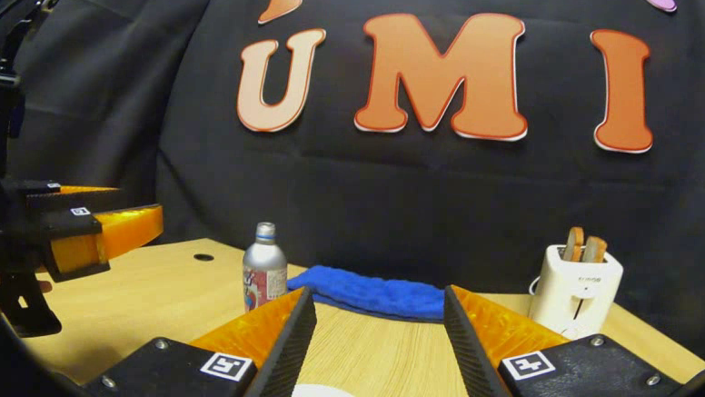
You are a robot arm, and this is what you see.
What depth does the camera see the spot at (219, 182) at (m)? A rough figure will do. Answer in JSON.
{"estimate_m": 0.86}

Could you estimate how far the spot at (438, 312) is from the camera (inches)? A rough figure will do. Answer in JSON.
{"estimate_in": 19}

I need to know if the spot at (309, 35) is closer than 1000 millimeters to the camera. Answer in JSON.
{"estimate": true}

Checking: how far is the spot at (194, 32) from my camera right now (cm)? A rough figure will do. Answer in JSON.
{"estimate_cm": 93}

